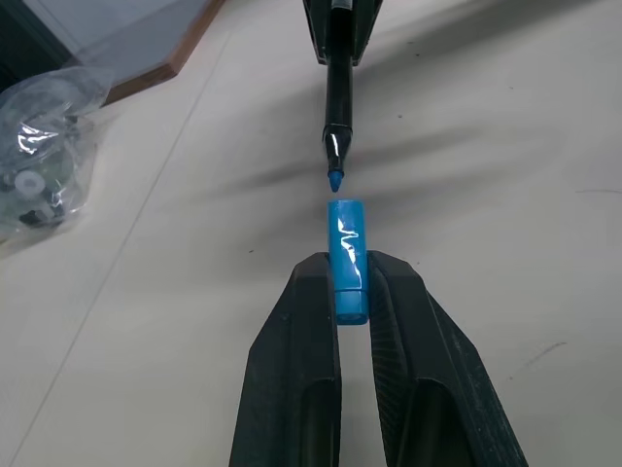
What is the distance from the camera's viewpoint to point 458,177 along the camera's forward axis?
180mm

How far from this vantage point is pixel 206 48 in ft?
1.626

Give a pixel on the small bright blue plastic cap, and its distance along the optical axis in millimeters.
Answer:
(348, 263), 96 millimeters

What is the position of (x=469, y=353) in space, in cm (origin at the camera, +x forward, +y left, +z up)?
(6.6, -2.7, -2.1)

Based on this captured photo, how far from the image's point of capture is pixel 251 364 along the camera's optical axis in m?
0.066

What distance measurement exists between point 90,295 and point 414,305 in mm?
253

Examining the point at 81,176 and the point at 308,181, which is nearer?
the point at 308,181

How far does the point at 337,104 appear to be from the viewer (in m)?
0.133

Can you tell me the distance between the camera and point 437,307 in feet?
0.242

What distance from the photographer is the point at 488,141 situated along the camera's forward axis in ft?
0.610

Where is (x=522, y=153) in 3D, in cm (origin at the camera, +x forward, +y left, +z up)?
(17.3, -9.5, 3.6)

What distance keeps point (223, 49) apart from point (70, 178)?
0.237 meters

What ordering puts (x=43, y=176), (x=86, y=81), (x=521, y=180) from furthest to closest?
1. (x=86, y=81)
2. (x=43, y=176)
3. (x=521, y=180)

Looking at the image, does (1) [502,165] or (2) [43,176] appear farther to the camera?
(2) [43,176]

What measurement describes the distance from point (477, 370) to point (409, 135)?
0.555 feet

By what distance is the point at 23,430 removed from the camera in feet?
0.679

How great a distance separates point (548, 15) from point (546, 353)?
0.684ft

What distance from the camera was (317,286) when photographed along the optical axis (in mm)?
80
